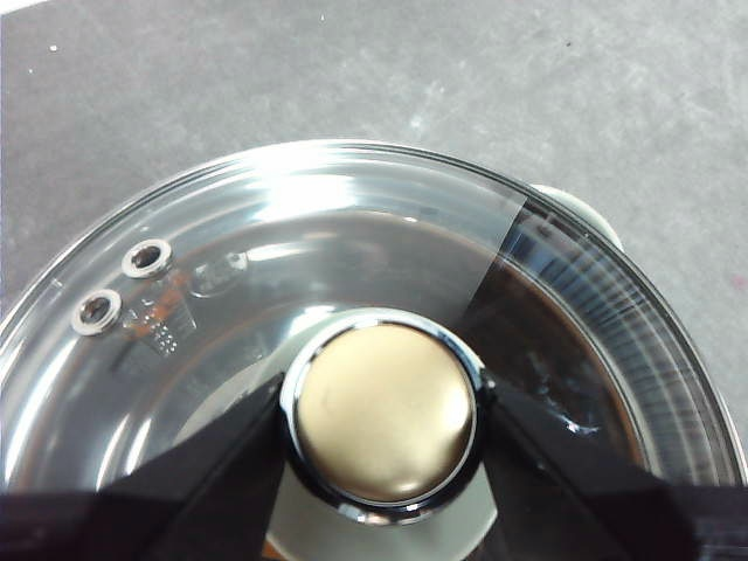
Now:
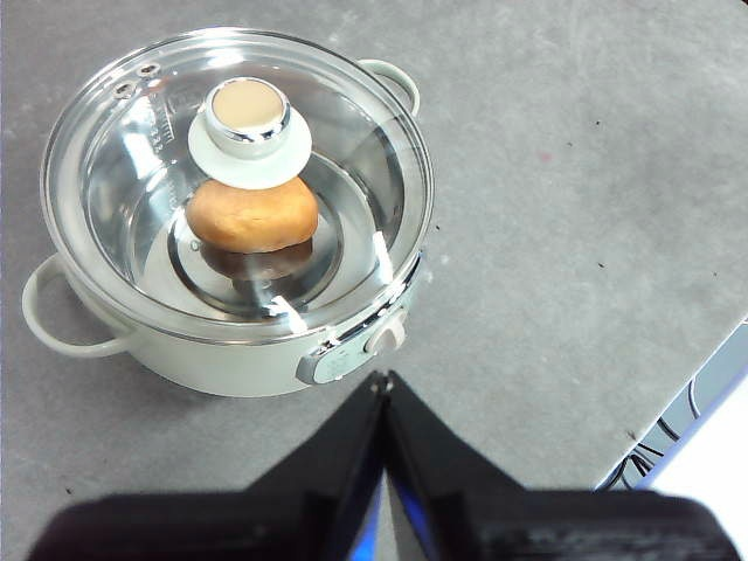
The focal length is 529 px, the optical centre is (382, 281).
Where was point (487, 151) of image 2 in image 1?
[656, 279]
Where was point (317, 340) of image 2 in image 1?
out of view
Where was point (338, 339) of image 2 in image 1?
out of view
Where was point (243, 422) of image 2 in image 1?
out of view
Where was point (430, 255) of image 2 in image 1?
hidden
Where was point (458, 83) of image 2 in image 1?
[595, 176]
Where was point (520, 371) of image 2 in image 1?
out of view
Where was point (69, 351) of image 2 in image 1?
out of view
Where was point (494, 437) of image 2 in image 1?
out of view
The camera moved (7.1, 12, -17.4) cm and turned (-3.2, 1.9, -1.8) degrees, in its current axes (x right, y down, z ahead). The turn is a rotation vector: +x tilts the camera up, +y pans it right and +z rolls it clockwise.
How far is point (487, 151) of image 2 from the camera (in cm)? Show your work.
Match in image 1: (656, 279)
Lens distortion: small
Corrected for the turn = (656, 279) rotated by (3.2, -1.9, 1.8) degrees = (635, 258)
Shift in x = 635 - 487 = 148 px
Pixels from centre = 635 - 382 = 253 px
Depth = (focal length * move right - pixels from centre * move ahead) / shift = (529 * 7.1 - 253 * (-17.4)) / 148 = (3755.9 - (-4402.2)) / 148 = 8158.1 / 148 = 55.1 cm
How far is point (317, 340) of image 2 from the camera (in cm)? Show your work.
Match in image 1: out of view, so can't triangulate
Estimated depth ~ 31.6 cm
